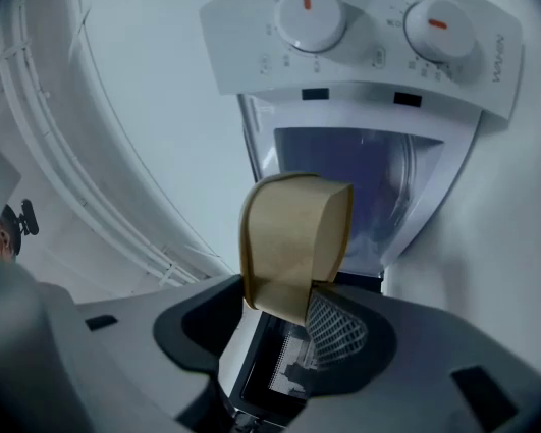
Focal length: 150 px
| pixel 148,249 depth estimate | 1.758 m. |
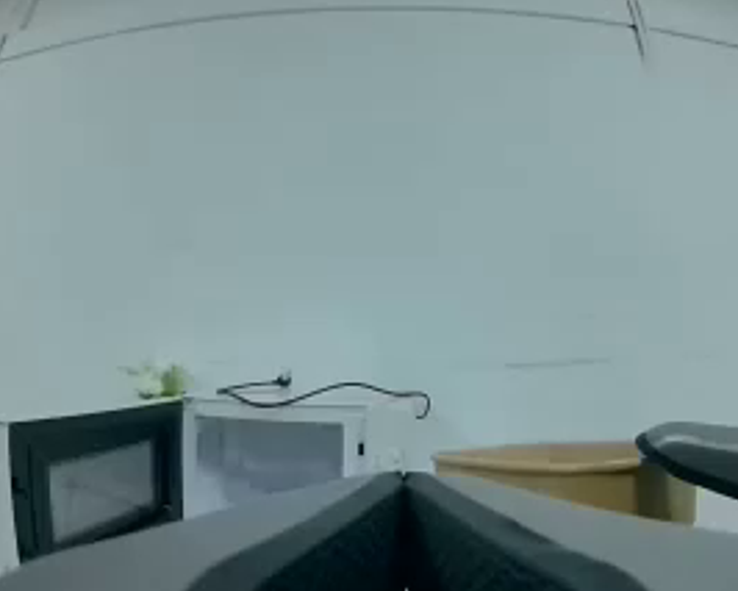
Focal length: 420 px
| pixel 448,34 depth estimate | 1.273 m. |
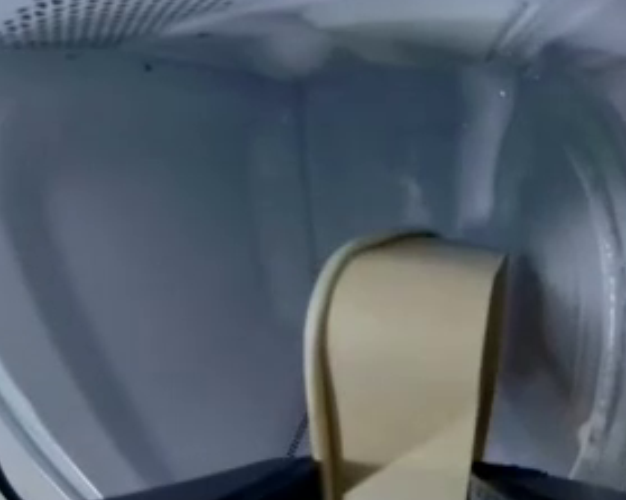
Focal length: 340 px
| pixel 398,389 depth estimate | 0.076 m. |
